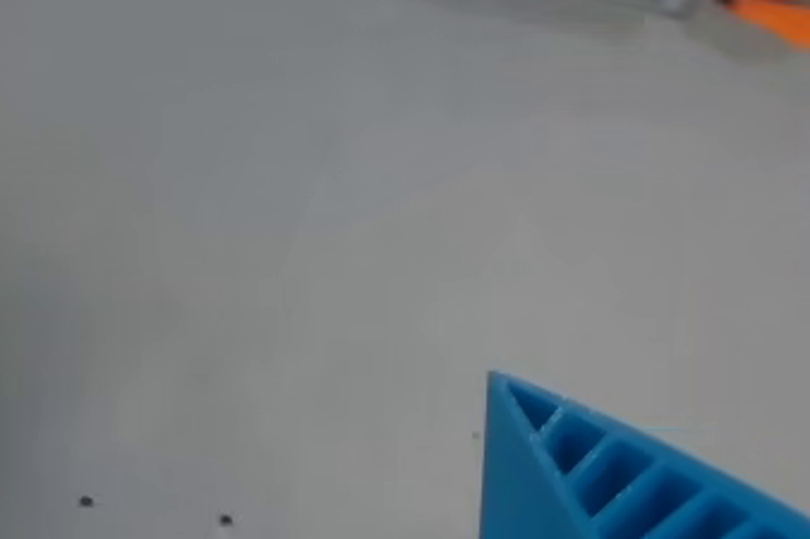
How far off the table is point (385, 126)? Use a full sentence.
Point (385, 126) is 0.0 cm above the table.
